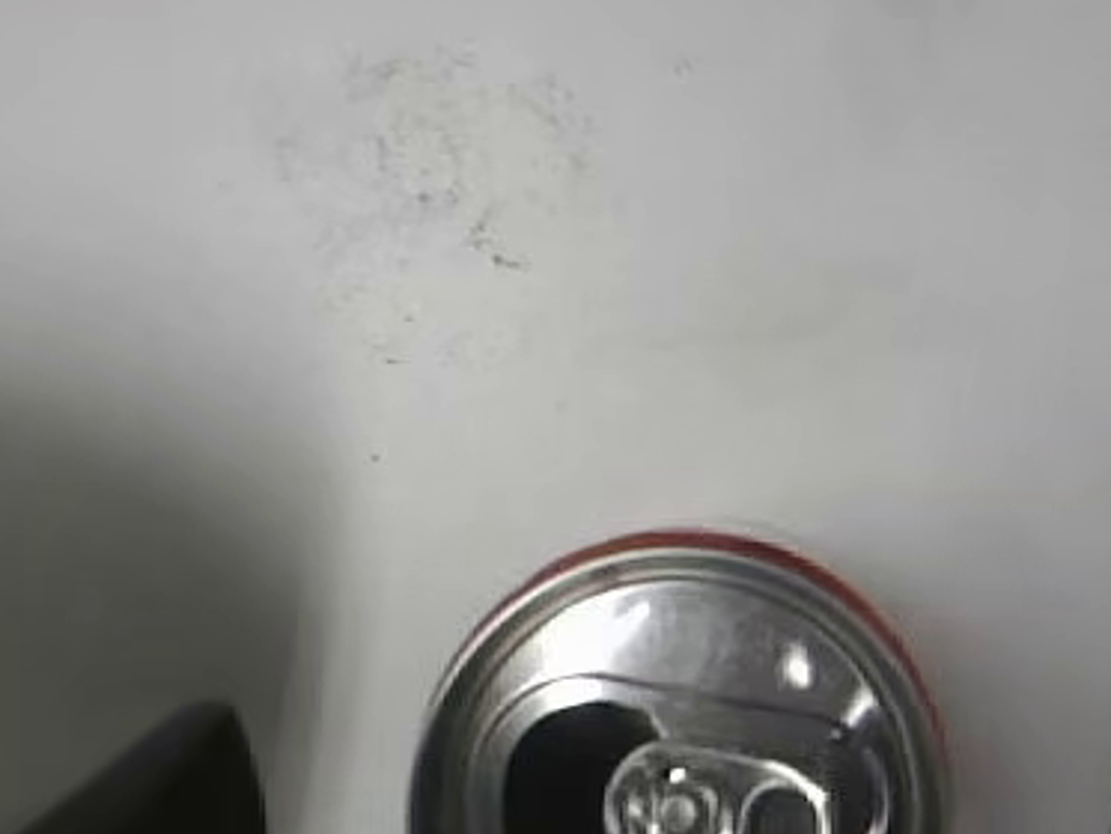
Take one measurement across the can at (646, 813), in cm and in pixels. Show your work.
Actual size ≈ 5.3 cm
Opposite edges: (409, 813), (945, 813)
Size in the image = 945 - 409 = 536 px
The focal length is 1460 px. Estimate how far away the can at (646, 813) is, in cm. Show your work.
Depth = focal length · actual size / size in the image = 1460 · 5.3 / 536 = 14.4 cm
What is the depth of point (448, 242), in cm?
28.3
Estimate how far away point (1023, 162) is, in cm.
28.1
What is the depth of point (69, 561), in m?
0.285
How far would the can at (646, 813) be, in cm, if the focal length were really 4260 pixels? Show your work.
Depth = focal length · actual size / size in the image = 4260 · 5.3 / 536 = 42.1 cm
